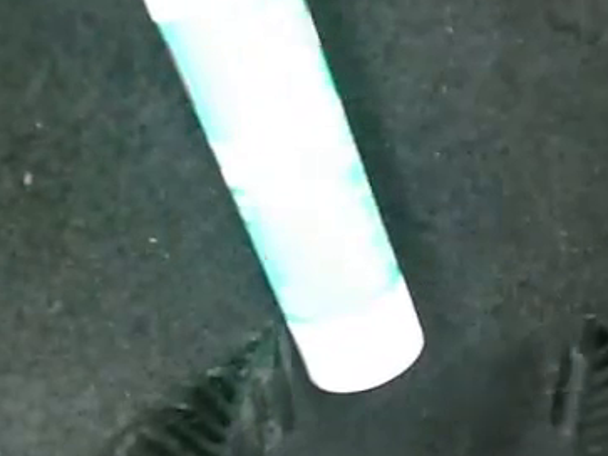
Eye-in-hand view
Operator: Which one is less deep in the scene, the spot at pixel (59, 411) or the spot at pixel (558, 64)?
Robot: The spot at pixel (558, 64)
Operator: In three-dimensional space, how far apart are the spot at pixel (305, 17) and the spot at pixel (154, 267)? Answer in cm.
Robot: 5.3 cm
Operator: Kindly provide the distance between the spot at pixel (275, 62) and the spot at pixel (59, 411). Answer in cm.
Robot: 8.2 cm
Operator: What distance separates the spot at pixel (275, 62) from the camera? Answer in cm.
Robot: 11.7 cm
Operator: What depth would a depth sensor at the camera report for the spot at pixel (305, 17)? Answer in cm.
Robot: 11.9 cm
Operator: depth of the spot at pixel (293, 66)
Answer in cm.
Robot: 11.8 cm
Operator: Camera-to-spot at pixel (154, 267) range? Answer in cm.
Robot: 14.2 cm
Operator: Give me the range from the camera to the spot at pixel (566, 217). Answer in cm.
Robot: 13.8 cm
